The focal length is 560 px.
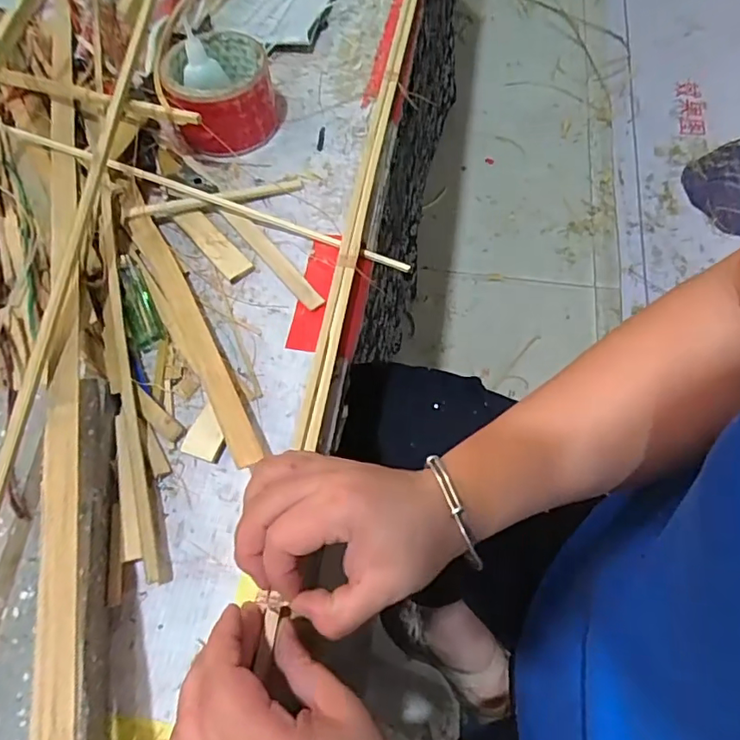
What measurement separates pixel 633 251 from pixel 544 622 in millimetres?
1176

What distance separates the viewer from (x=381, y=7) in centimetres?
59.4

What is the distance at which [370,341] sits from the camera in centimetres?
85.7

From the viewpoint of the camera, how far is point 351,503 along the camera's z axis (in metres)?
0.281

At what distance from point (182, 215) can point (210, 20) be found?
25.1cm

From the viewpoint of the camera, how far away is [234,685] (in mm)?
240

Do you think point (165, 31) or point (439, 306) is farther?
point (439, 306)

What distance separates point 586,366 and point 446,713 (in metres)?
0.816

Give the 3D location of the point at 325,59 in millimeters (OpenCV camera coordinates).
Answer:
(-45, -313, 558)

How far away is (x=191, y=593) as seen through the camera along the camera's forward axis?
32.8cm

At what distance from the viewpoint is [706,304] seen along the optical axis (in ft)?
1.011

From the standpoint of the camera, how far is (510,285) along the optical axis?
50.79 inches

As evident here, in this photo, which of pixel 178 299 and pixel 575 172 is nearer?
pixel 178 299

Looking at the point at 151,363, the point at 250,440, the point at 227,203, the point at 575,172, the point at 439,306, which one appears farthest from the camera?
the point at 575,172

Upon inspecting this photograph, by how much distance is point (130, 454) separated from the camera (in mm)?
360

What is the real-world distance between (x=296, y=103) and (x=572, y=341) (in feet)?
2.825

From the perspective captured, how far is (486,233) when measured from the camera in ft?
4.423

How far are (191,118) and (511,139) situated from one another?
1220 millimetres

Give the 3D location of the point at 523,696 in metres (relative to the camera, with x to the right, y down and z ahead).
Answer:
(0.098, 0.208, 0.354)

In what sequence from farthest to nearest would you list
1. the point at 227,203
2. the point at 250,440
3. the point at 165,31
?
the point at 165,31
the point at 227,203
the point at 250,440

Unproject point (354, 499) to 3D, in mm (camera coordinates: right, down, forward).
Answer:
(-8, 66, 282)

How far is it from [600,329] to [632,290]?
14.4 centimetres
